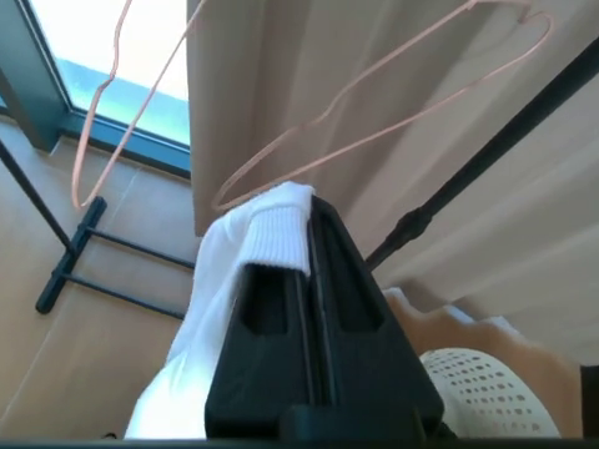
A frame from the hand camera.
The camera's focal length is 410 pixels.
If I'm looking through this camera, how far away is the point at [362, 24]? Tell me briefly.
The camera is separated from the point at [362, 24] by 0.579 meters.

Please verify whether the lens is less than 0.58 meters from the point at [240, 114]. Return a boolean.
false

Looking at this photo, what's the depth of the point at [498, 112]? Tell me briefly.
The distance from the camera to the point at [498, 112] is 0.673 meters.

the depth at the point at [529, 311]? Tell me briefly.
The estimated depth of the point at [529, 311] from the camera is 1.239 meters.

